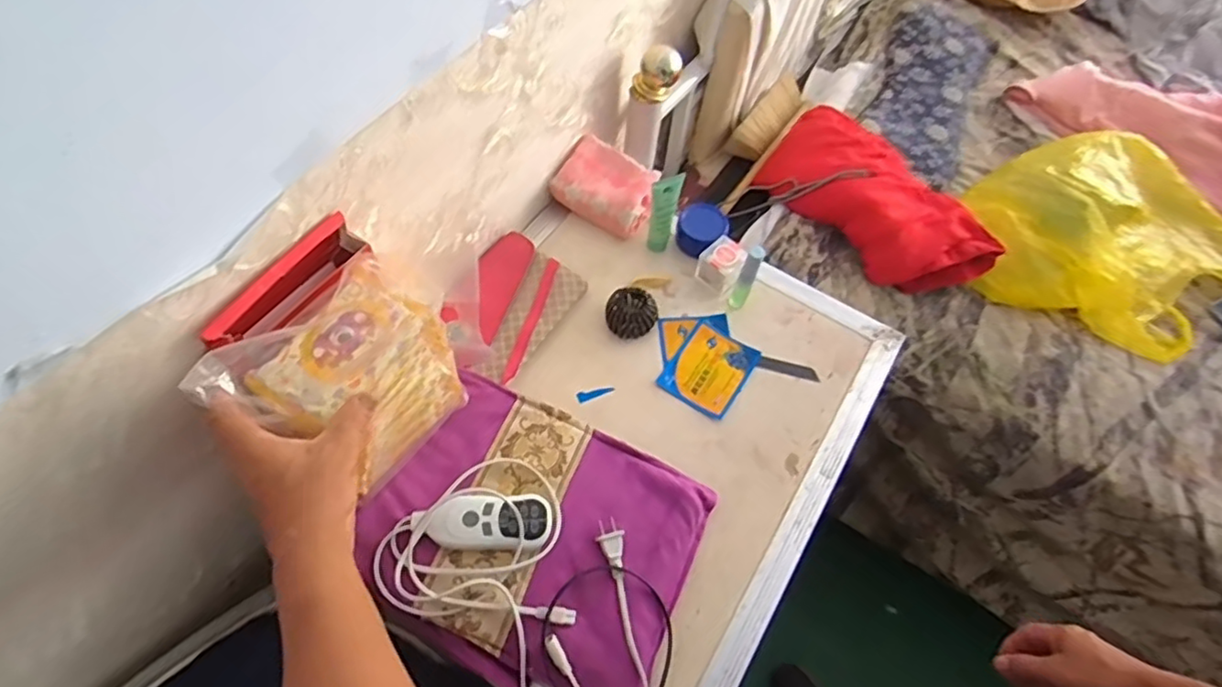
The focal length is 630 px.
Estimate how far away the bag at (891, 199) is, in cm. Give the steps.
Opposite edges: (786, 133), (971, 281)
Actual span: about 37.8 cm
Span in the image = sqrt((971 - 786)^2 + (281 - 133)^2) = 237 px
Distance from the camera = focal length * actual span / span in the image = 630 * 37.8 / 237 = 100.5 cm
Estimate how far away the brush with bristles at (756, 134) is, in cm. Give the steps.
Opposite edges: (802, 95), (719, 206)
Actual span: about 24.5 cm
Span in the image = sqrt((802 - 719)^2 + (206 - 95)^2) = 139 px
Distance from the camera = focal length * actual span / span in the image = 630 * 24.5 / 139 = 111.0 cm
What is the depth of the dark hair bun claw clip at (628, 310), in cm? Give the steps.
Opposite edges: (604, 313), (658, 314)
Actual span: about 6.7 cm
Span in the image = sqrt((658 - 604)^2 + (314 - 313)^2) = 54 px
Distance from the camera = focal length * actual span / span in the image = 630 * 6.7 / 54 = 78.2 cm
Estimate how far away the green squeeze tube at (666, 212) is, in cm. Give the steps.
Opposite edges: (670, 176), (654, 251)
Actual span: about 9.9 cm
Span in the image = sqrt((670 - 654)^2 + (251 - 176)^2) = 77 px
Distance from the camera = focal length * actual span / span in the image = 630 * 9.9 / 77 = 81.0 cm
